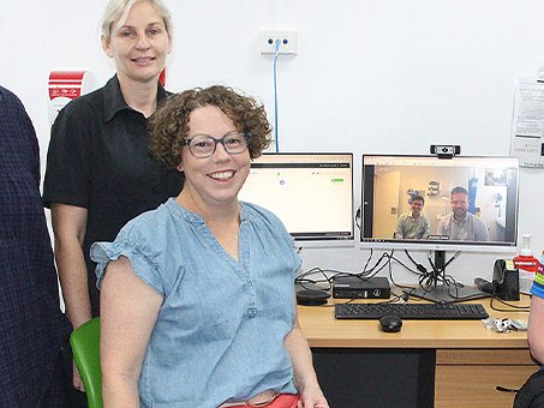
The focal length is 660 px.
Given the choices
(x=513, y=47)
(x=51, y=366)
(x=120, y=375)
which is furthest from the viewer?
(x=513, y=47)

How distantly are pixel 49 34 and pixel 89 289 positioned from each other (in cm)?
136

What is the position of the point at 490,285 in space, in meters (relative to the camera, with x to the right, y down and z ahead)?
(0.84, 0.32, 2.46)

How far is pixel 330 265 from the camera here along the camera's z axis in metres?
2.77

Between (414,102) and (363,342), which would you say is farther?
(414,102)

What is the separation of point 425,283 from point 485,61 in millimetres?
948

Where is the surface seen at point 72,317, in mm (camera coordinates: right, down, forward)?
(-508, 294, 1795)

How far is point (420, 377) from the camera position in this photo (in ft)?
7.32

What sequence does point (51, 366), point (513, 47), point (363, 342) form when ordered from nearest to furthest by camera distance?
point (51, 366) < point (363, 342) < point (513, 47)

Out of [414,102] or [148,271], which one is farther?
[414,102]

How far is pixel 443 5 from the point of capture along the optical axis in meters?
2.62

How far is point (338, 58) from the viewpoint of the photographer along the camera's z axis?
8.87ft

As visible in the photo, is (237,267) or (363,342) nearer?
(237,267)

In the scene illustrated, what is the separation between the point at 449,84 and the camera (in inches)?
104

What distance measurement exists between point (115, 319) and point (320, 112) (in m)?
1.54

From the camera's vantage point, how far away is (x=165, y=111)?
1.61 meters

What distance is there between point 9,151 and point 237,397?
78 centimetres

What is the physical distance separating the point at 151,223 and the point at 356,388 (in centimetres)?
147

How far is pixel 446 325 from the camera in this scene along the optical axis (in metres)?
2.09

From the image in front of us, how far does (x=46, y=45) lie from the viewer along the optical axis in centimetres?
287

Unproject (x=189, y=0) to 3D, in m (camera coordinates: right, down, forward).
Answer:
(-0.33, -0.83, 2.76)

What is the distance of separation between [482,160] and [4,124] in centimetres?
159

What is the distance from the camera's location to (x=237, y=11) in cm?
274
